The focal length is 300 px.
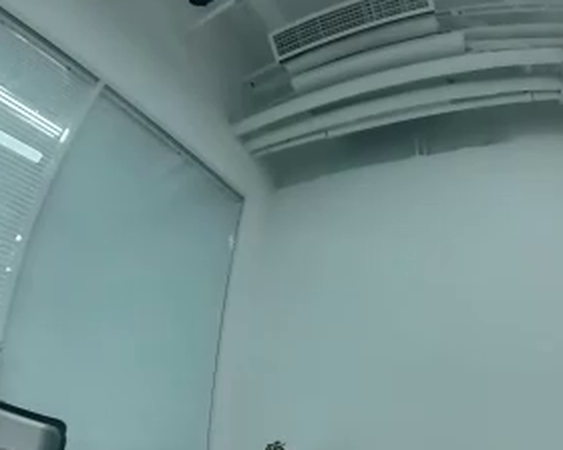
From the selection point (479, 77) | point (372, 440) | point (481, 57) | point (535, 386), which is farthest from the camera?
point (479, 77)

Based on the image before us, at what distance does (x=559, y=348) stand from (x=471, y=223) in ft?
2.656

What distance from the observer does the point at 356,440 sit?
1.242m

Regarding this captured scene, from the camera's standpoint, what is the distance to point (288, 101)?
1954mm

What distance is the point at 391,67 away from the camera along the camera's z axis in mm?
1670

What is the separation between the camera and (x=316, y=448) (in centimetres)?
132.7

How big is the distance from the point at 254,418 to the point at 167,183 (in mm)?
1468

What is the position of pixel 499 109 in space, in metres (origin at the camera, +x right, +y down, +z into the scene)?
(1.416, -0.878, 1.800)

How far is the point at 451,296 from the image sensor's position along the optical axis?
1.380 m

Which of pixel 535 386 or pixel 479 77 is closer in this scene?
pixel 535 386

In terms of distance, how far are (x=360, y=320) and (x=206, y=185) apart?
4.016 feet

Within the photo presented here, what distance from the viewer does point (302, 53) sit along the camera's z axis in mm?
1816

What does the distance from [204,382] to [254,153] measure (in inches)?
63.21

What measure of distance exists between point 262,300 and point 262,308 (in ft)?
0.194

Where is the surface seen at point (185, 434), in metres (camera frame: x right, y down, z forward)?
(-0.544, 1.054, 1.319)

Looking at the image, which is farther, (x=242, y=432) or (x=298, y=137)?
(x=298, y=137)

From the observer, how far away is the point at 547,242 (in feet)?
4.072

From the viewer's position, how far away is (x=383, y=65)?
1676 millimetres

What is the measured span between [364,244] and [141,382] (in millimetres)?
1440

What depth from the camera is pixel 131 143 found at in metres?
1.547

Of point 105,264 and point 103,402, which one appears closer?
point 103,402

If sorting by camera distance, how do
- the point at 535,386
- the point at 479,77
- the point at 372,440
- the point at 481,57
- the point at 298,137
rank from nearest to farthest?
the point at 535,386 < the point at 372,440 < the point at 481,57 < the point at 479,77 < the point at 298,137

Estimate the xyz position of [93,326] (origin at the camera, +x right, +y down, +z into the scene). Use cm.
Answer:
(-81.1, 38.0, 116.3)
